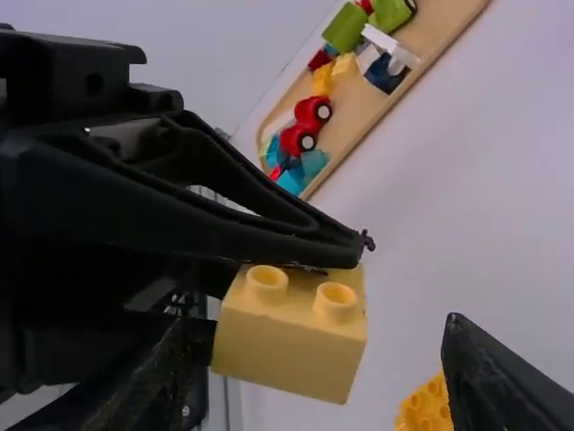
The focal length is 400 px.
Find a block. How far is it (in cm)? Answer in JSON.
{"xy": [290, 334], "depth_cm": 8.5}
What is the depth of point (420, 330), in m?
0.306
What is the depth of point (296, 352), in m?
0.086
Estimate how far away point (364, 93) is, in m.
0.513
